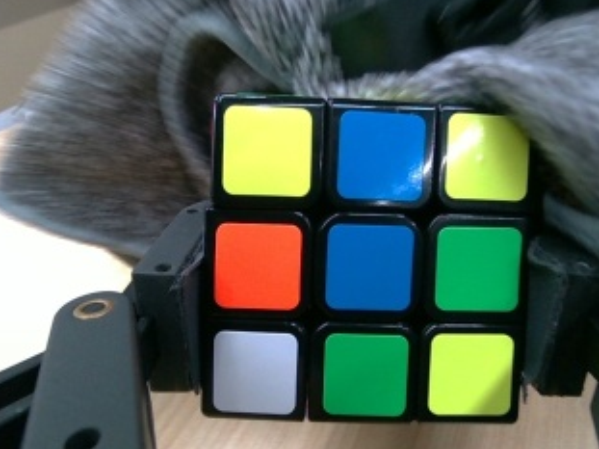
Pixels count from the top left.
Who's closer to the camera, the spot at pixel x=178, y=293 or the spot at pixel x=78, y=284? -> The spot at pixel x=178, y=293.
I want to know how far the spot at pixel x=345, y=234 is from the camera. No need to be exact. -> ~80 mm.
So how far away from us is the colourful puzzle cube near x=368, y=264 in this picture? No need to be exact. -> ~81 mm.
